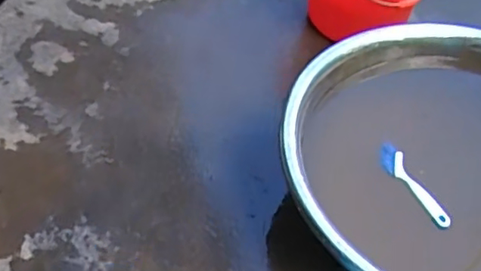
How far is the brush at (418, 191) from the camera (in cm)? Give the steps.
Edge pixels: (382, 145), (443, 229)
Physical size across the line of sight: about 17.0 cm
Apparent size = sqrt((443 - 382)^2 + (229 - 145)^2) = 104 px
Focal length: about 590 px
Distance from the camera = focal length * physical size / apparent size = 590 * 17.0 / 104 = 96.4 cm
